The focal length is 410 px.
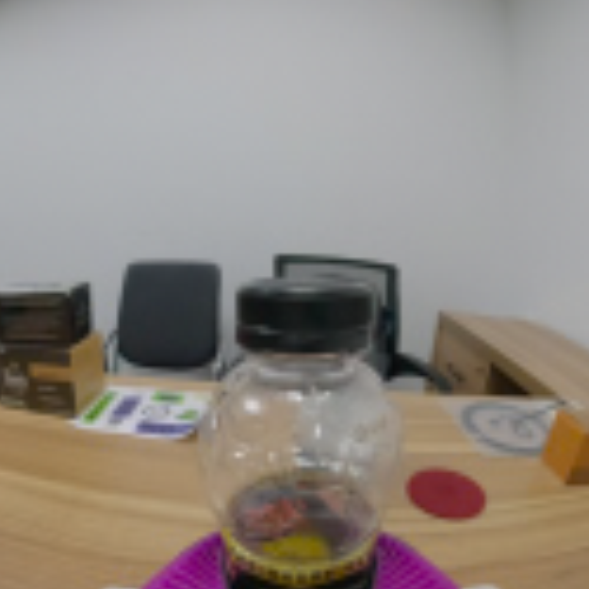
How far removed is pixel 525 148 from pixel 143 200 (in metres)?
1.68

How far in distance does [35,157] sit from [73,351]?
1.62 m

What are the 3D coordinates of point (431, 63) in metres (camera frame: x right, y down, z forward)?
(0.596, -1.092, 1.584)

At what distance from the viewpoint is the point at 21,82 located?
1.48 m

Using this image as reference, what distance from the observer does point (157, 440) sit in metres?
0.45

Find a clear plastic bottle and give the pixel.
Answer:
[303,487]

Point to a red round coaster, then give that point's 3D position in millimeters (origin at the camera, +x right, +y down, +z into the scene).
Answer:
(445, 482), at (168, 201, 397)

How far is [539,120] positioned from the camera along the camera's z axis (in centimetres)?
143.4

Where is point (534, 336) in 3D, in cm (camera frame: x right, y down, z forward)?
(79.6, 10.8, 119.9)

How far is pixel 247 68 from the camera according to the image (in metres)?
1.56

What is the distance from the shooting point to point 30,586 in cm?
20.0

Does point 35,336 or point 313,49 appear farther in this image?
point 313,49

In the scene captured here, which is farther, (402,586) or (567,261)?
(567,261)

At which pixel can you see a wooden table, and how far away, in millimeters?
(11,487), 311 millimeters

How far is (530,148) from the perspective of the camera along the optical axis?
1.53 meters

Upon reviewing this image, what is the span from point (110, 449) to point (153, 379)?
0.22 metres

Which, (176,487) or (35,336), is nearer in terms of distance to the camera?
(176,487)

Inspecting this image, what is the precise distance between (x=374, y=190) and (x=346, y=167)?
0.15 m

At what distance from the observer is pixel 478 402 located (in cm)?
62.0

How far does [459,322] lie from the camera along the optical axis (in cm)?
124.4
